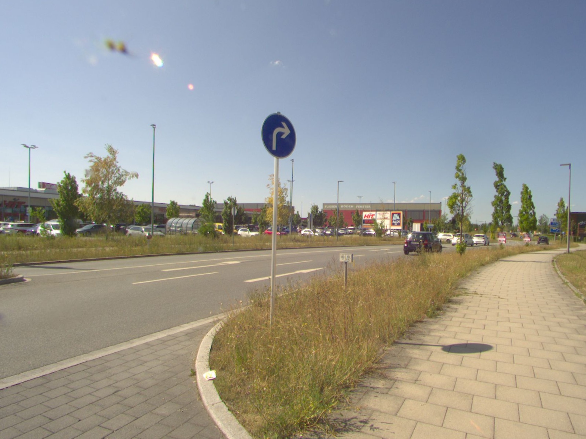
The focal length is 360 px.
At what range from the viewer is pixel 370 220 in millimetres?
62236

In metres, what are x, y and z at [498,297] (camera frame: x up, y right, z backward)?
(-1.72, 4.70, -7.97)

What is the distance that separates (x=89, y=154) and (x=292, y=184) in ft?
91.0

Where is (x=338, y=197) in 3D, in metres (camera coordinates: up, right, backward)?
(2.66, 5.60, -43.82)

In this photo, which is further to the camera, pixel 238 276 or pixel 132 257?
pixel 132 257

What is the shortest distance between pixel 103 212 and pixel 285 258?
13685 millimetres

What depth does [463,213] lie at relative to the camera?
19519mm

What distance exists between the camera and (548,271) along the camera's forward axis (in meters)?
13.8

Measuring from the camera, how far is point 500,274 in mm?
12670

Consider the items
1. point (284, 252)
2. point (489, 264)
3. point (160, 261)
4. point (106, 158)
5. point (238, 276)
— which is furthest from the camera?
point (106, 158)

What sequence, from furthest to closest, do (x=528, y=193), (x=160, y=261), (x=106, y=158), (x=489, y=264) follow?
(x=528, y=193)
(x=106, y=158)
(x=489, y=264)
(x=160, y=261)

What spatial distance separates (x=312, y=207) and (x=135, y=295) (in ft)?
149

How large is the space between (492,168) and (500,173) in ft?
2.60

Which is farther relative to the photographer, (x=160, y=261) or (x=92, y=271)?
(x=160, y=261)

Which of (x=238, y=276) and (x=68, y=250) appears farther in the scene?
(x=68, y=250)

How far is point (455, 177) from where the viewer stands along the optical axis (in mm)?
19607

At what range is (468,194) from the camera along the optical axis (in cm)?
1937

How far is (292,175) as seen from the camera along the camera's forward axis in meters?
49.4

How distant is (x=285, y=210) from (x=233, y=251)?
1722 cm

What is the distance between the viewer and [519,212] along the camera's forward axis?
37.2 metres

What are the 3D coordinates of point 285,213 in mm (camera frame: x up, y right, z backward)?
(603, -825, -38555)

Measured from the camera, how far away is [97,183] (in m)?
24.1

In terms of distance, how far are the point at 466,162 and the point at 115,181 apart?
2170 centimetres
